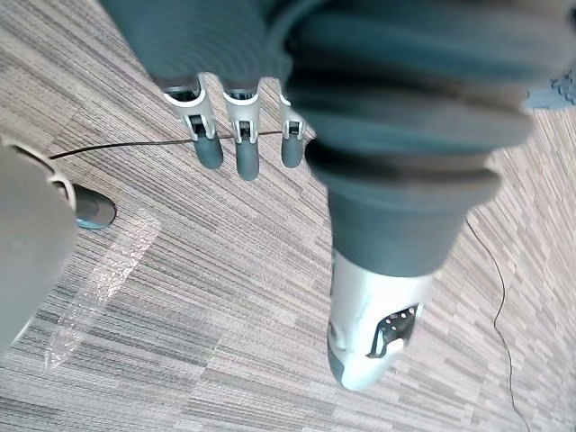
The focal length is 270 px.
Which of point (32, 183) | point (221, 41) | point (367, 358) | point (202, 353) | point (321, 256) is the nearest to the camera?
point (221, 41)

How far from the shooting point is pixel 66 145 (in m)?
0.484

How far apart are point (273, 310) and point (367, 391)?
51.9 cm

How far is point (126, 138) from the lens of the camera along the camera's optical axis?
53.1cm

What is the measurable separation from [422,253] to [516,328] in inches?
81.37

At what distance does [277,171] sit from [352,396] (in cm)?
78.4

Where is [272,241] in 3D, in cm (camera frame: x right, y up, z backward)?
(-6.2, -5.1, -71.8)

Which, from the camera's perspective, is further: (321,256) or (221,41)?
(321,256)

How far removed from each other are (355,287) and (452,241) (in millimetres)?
30

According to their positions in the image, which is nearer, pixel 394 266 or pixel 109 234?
pixel 394 266

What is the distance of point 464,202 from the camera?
63 millimetres

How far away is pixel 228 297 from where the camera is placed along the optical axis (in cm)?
66.5

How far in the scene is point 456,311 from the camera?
4.044 ft

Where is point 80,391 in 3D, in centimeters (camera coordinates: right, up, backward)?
(-41.5, -32.8, -52.3)

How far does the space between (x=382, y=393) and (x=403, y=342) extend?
1092 millimetres

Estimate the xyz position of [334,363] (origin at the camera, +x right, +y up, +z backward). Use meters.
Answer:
(0.017, -0.061, -0.118)

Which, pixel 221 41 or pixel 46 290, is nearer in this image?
pixel 221 41

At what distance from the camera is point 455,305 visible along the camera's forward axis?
1225 millimetres

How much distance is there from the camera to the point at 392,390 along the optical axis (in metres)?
1.025

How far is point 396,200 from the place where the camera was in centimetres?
5.6

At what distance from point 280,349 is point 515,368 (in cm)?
168.1

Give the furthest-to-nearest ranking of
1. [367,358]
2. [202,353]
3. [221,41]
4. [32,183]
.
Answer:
[202,353], [32,183], [367,358], [221,41]

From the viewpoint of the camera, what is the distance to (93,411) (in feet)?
1.759
